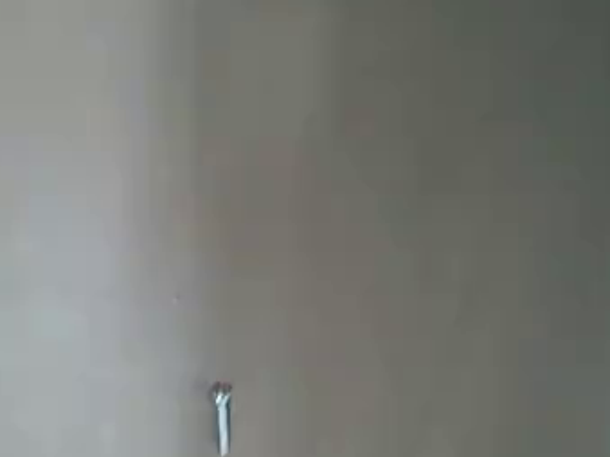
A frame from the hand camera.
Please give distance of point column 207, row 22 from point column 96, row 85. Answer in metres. Approximately 0.053 metres.
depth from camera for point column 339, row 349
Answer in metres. Approximately 0.321 metres.
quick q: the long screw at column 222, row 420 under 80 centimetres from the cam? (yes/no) Yes.
